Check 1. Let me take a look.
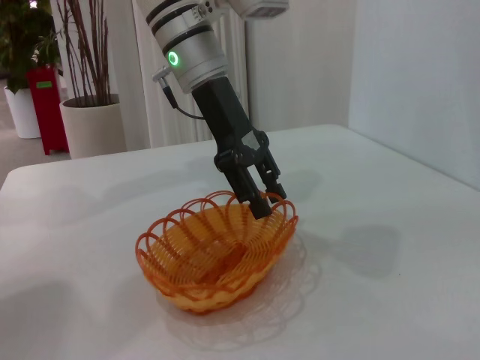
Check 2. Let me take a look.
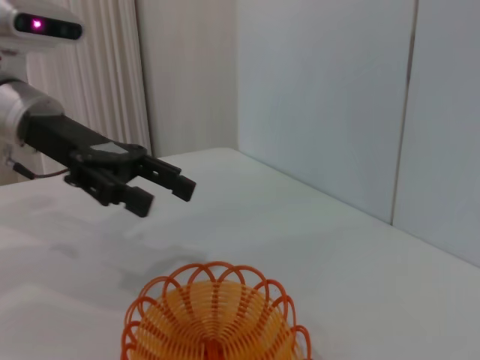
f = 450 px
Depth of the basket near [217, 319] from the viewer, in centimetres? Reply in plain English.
Seen from the camera, the basket near [217, 319] lies at a depth of 37.2 centimeters.

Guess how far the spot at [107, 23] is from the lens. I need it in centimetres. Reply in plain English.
From where the picture was taken, the spot at [107, 23] is about 158.5 centimeters away.

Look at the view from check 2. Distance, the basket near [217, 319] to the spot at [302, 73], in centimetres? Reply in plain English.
The distance of the basket near [217, 319] from the spot at [302, 73] is about 40.5 centimeters.

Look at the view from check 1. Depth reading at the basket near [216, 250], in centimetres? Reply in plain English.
The basket near [216, 250] lies at roughly 43.6 centimeters from the camera.

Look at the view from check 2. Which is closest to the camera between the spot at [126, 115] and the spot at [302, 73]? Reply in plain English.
Comparing how far the spot at [126, 115] and the spot at [302, 73] are from the camera, the nearer is the spot at [302, 73].

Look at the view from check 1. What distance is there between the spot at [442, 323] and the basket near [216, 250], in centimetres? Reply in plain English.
The real-world distance between the spot at [442, 323] and the basket near [216, 250] is approximately 20.2 centimeters.

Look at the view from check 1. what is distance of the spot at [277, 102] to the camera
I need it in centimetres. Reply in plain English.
From where the picture was taken, the spot at [277, 102] is about 151.6 centimeters away.

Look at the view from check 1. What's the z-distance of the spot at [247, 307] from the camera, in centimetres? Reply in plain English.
The spot at [247, 307] is at a depth of 37.1 centimeters.

